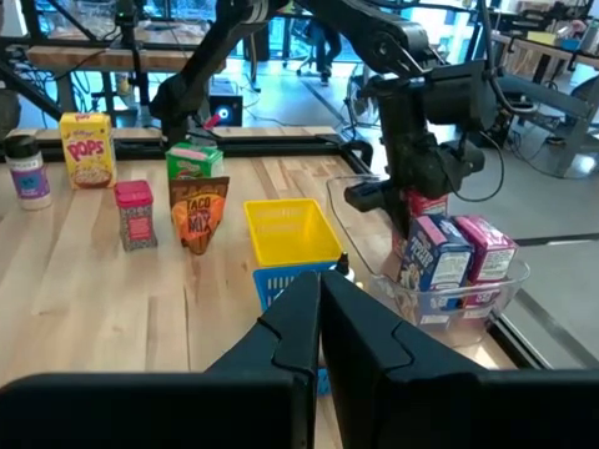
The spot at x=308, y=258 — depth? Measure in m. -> 0.60 m
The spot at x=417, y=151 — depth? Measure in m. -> 0.50 m
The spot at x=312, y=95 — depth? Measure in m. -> 3.89 m
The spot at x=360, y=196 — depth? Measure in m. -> 0.52 m
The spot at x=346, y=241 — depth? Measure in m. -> 0.65 m
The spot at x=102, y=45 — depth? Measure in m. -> 1.57 m
